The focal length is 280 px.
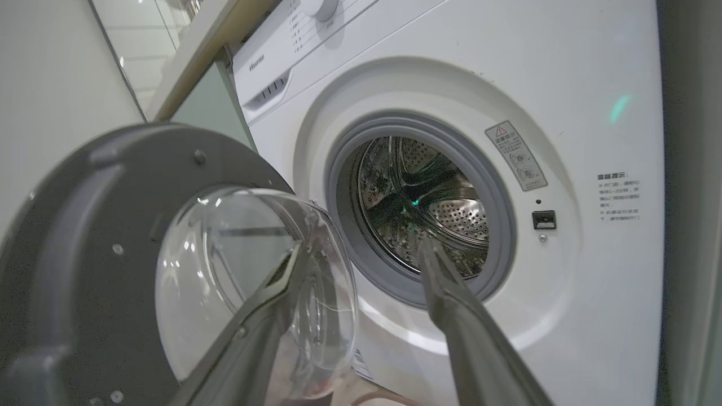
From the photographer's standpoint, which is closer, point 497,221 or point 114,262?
point 114,262

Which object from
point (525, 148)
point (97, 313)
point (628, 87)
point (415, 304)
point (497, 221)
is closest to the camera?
point (97, 313)

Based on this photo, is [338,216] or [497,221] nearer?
[497,221]

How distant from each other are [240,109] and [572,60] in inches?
21.53

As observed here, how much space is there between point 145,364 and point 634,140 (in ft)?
1.403

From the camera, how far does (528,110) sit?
260 mm

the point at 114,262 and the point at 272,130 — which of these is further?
the point at 272,130

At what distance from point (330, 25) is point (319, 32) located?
0.023 meters

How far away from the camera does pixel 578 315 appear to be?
0.310m

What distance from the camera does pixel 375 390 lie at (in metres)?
0.715

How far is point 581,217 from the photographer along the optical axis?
26.8 cm

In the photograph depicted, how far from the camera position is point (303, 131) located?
1.520 feet

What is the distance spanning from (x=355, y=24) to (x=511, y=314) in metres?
0.444

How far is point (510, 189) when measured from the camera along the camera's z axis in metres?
0.319

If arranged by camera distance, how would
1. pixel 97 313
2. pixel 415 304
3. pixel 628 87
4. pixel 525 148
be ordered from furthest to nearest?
pixel 415 304
pixel 525 148
pixel 628 87
pixel 97 313

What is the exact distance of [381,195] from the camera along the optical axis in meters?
0.748

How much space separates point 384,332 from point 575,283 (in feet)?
1.239

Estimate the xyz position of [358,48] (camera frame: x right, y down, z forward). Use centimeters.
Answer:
(-0.1, -19.8, 34.4)

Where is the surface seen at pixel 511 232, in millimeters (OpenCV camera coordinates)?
(188, 34, 340)

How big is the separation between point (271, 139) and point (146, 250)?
35.2cm

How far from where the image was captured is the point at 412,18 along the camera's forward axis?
0.951 ft

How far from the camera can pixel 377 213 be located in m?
0.683

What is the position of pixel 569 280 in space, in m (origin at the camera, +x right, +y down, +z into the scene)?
(0.241, 0.087, 0.309)
